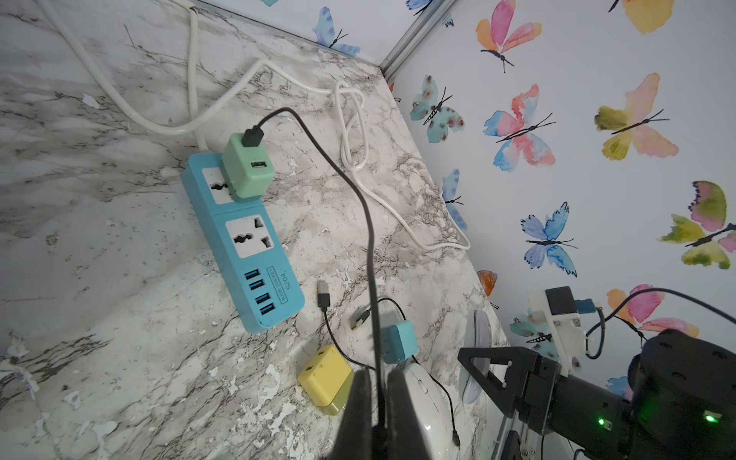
1. Please tell me the depth of point [355, 216] as seen from the camera. Report lengths in mm. Roughly is fine. Return JSON.
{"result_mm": 385}
2. Is the distance from the camera to point [236, 385] greater than the distance to point [626, 344]? Return JSON.
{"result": false}
3. Depth estimate for point [190, 46], please. Report lengths in mm. Roughly is fine. Return JSON.
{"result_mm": 294}
4. Between point [366, 344] and point [200, 274], which is nearer the lens? Return JSON.
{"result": "point [200, 274]"}
5. Range to point [345, 377]? Report lengths in mm. Roughly is fine. Return JSON.
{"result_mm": 257}
